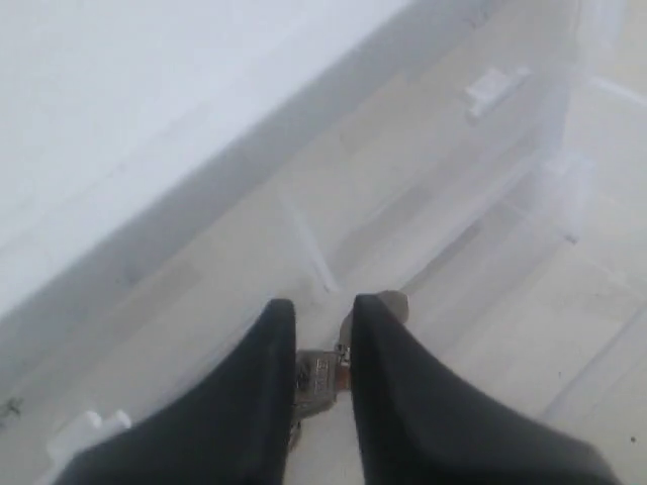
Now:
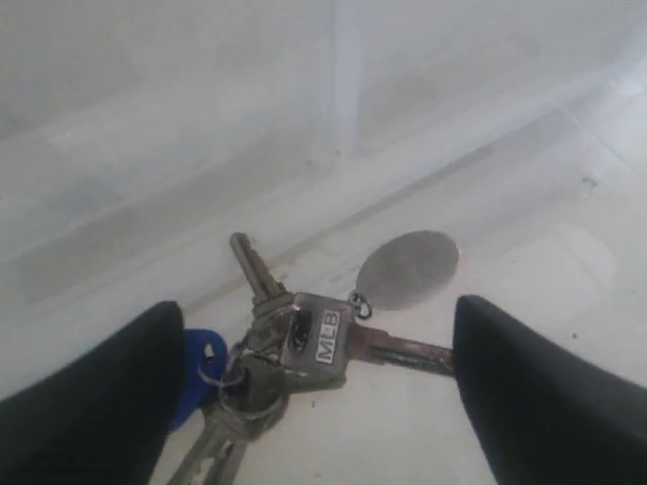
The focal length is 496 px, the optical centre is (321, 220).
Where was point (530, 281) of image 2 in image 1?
[574, 383]
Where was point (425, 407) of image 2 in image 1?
out of view
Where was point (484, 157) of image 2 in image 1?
[503, 272]
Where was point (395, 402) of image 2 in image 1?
out of view
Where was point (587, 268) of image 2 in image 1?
[623, 360]
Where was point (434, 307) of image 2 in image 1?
hidden
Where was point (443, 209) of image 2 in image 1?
[479, 329]
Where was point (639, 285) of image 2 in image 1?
out of view
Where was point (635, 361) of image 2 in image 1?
out of view
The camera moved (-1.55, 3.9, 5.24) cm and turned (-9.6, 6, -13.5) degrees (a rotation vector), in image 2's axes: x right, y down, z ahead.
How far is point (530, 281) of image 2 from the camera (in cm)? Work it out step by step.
In image 1: (574, 383)
Lens distortion: small
Corrected for the turn = (574, 383) rotated by (9.6, -6, 13.5) degrees = (471, 334)
Shift in x = 471 − 530 = -59 px
Pixels from centre = 471 − 321 = 150 px
Depth = (focal length × move right − pixels from centre × move ahead) / shift = (496 × (-1.55) − 150 × 5.24) / (-59) = (-768.8 − 786) / (-59) = -1554.8 / (-59) = 26.4 cm
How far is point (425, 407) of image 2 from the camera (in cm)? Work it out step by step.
In image 1: out of view, so can't triangulate
Depth ≈ 23.4 cm
